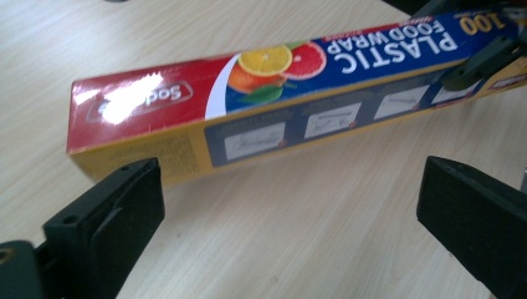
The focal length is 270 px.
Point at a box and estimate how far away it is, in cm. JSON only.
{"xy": [209, 113], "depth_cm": 14.3}
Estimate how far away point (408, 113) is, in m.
0.20
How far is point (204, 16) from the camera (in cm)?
33.7
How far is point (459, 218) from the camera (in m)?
0.08
